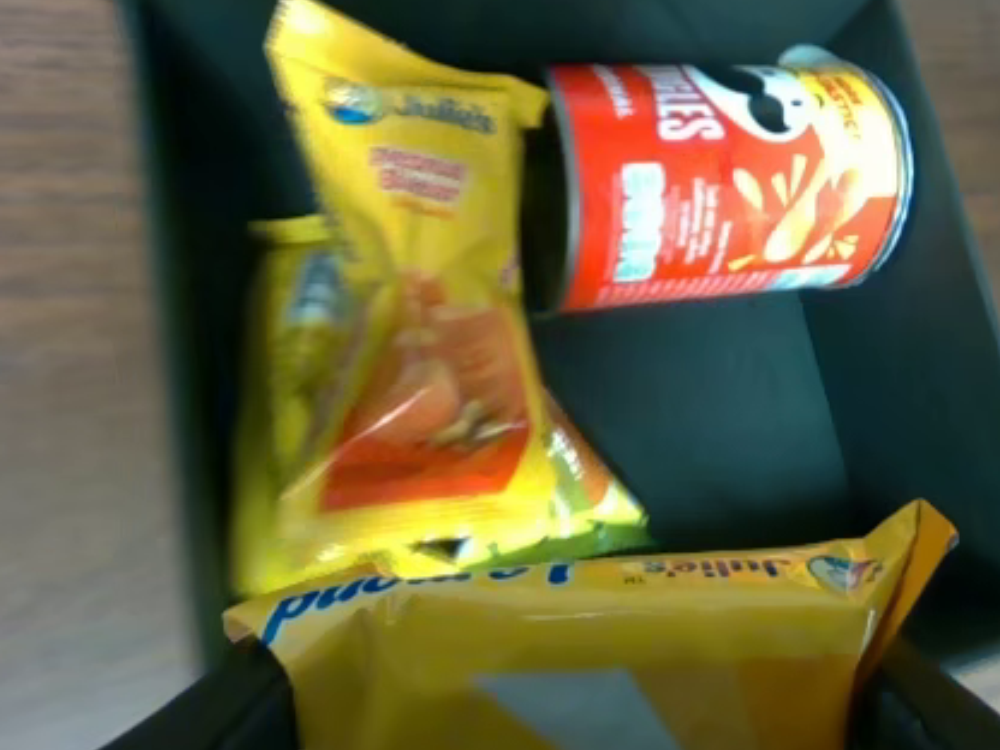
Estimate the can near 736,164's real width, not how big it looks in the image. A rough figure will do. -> About 6cm, judging by the image.
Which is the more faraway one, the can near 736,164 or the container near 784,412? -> The container is farther.
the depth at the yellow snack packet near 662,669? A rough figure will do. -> Approximately 7cm.
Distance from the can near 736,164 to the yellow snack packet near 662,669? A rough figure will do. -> I get 15cm.
